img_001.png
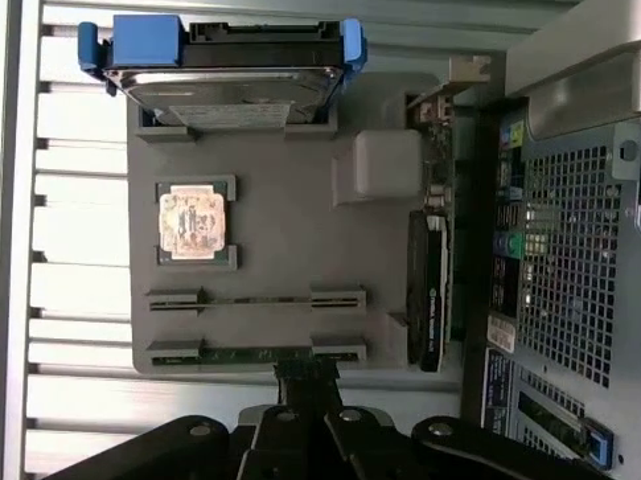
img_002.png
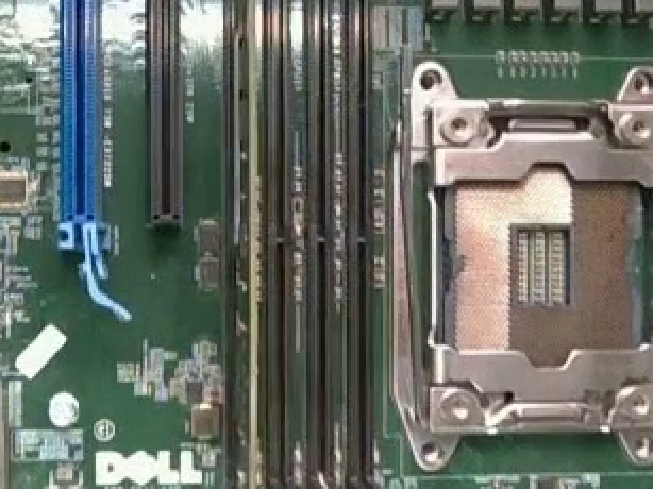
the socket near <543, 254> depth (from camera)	22 cm
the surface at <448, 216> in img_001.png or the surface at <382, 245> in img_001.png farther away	The surface at <382, 245> in img_001.png
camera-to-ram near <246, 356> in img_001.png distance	35 cm
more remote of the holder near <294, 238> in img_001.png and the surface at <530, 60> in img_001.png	The holder near <294, 238> in img_001.png
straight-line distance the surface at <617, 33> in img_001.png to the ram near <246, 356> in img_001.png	27 cm
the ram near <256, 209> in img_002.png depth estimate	21 cm
